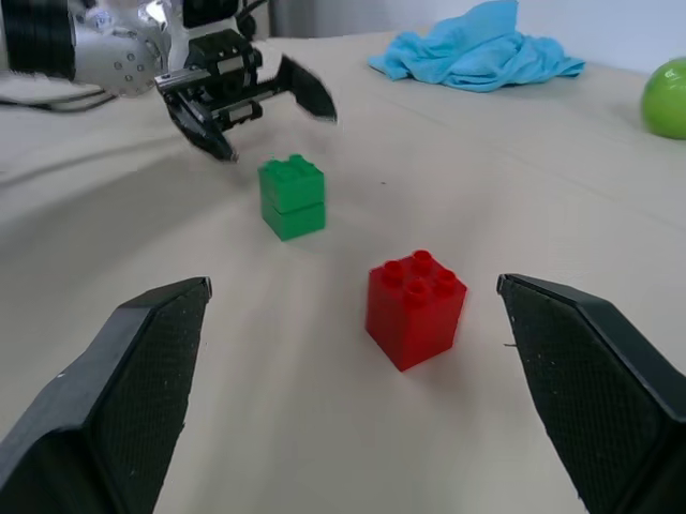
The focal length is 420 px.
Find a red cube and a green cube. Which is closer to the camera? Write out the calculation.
Red cube: pixel (416, 306), depth ~ 16.8 cm
Green cube: pixel (292, 196), depth ~ 25.1 cm
Comparison: 16.8 < 25.1
Answer: red cube
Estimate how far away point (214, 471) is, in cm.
15.0
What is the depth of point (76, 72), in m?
0.305
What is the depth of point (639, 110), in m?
0.453
